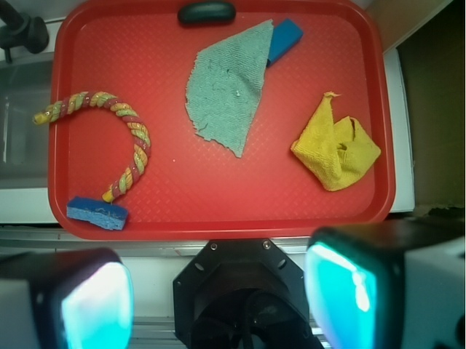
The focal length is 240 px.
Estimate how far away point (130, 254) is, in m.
0.277
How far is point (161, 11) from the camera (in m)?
0.290
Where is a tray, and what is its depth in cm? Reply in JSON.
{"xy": [183, 182], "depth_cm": 28.0}
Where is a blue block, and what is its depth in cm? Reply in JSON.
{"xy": [285, 38], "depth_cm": 28.3}
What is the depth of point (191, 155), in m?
0.283
